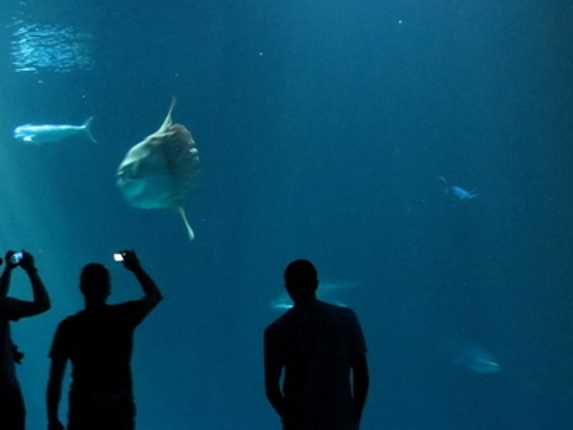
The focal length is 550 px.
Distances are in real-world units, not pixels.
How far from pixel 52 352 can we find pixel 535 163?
223ft

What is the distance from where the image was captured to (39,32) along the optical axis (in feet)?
73.9

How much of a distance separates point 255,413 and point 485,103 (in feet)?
131

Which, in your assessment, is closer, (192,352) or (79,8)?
(79,8)

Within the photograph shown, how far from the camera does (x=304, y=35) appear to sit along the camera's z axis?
144ft

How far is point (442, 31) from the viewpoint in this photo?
5090 cm

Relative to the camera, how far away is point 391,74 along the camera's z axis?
57.6 meters

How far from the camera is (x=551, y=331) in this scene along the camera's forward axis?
57.6 metres

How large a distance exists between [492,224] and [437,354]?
20.5 m

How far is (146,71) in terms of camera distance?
35375mm

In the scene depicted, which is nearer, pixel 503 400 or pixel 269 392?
pixel 269 392

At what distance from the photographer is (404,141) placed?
69.8 m

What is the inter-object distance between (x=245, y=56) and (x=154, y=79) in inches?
322

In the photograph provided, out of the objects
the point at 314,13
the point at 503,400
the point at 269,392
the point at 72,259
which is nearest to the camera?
the point at 269,392

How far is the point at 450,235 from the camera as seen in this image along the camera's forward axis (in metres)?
60.5

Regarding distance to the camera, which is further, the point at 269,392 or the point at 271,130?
the point at 271,130

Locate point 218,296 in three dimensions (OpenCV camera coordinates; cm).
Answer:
(-612, 731, 4822)

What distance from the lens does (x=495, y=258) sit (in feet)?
223

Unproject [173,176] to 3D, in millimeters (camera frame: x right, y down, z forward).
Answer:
(-2652, -896, 12614)

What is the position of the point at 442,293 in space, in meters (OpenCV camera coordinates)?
(17.31, 8.88, 63.69)

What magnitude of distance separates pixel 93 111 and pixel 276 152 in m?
22.2

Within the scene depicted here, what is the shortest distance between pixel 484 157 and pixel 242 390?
144ft

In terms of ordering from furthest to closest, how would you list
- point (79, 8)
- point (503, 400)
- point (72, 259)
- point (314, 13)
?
point (72, 259)
point (503, 400)
point (314, 13)
point (79, 8)
